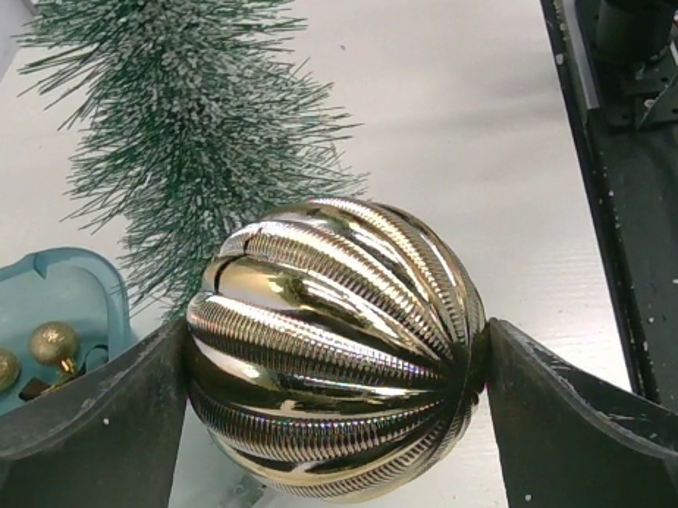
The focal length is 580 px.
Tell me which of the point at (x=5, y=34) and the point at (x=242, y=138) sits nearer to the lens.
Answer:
The point at (x=242, y=138).
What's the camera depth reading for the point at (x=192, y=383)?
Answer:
0.133 metres.
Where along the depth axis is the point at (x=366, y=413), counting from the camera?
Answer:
0.119 metres.
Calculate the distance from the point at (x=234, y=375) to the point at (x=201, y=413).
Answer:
0.017 metres.
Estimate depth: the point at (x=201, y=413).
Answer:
0.133 metres.
